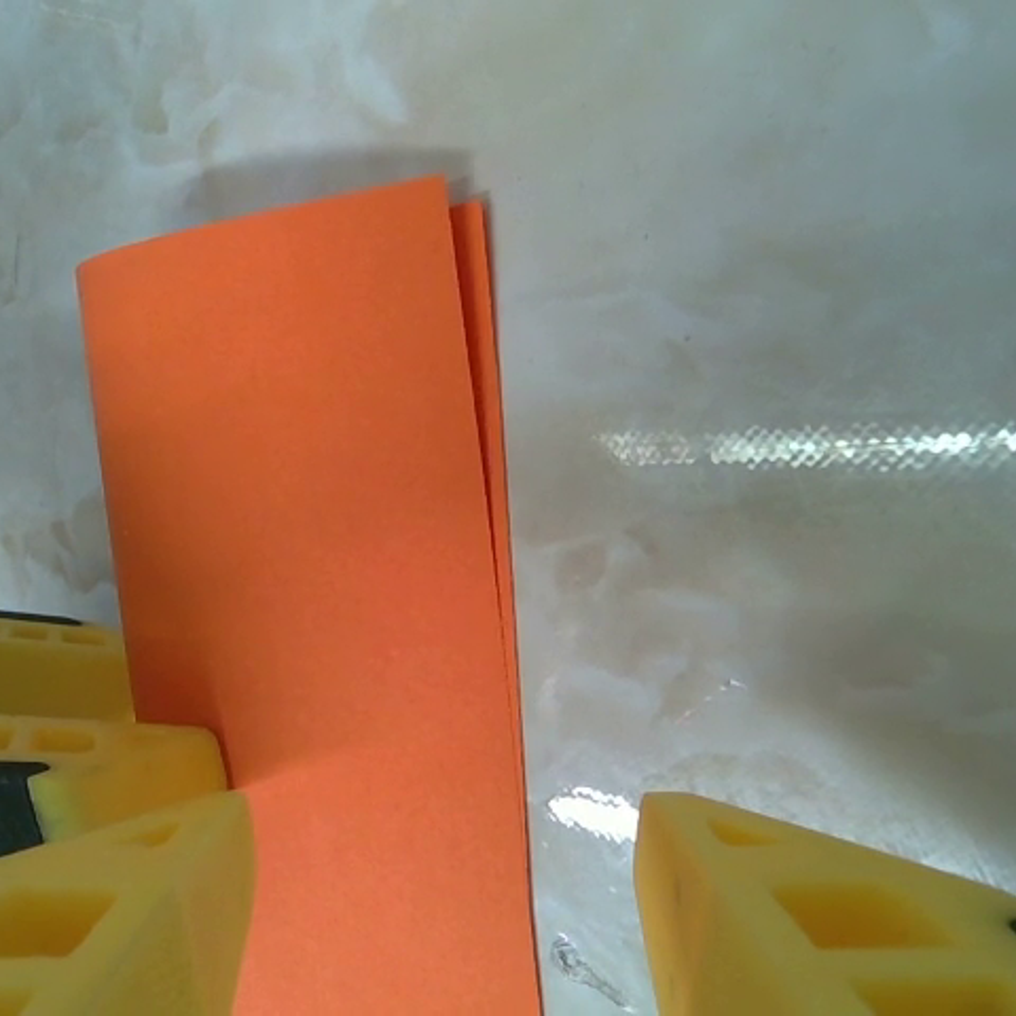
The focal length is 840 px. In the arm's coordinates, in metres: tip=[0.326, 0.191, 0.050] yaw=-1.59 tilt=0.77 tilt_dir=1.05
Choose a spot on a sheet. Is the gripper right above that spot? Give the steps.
Sheet: at (303, 553)
Going straight down, the gripper lands at: (621, 730)
Offset right in the picture: about -0.056 m
Offset up in the picture: about 0.023 m
Picture right, in the arm's axes = (cos(yaw), sin(yaw)) = (cos(-1.59), sin(-1.59)) = (-0.019, -1.000)
Picture up, in the arm's axes = (-sin(yaw), cos(yaw)) = (1.000, -0.019)
Move = offset right * picture right + offset up * picture up = -0.056 * (-0.019, -1.000) + 0.023 * (1.000, -0.019) = (0.024, 0.056) m
Target = tip + move = (0.326, 0.191) + (0.024, 0.056) = (0.350, 0.247) m
Distance to move = sqrt(0.024^2 + 0.056^2) = 0.061 m
Lined up (within 0.02 m)? 0.061 >= 0.02, so no
